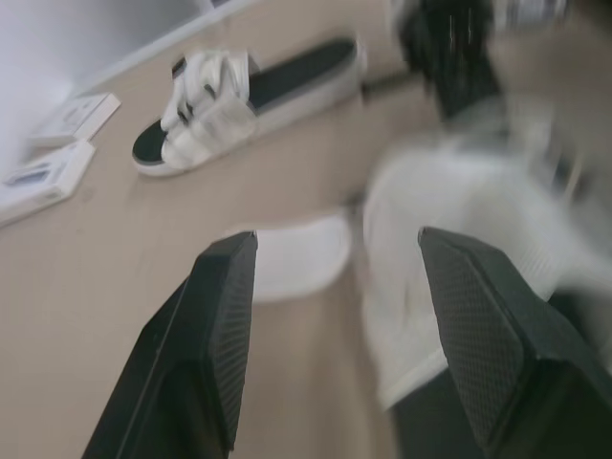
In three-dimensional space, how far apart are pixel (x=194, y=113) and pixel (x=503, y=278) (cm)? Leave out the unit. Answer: 34.5
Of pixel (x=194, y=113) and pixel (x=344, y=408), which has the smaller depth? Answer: pixel (x=344, y=408)
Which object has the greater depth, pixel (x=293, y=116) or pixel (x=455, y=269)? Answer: pixel (x=293, y=116)
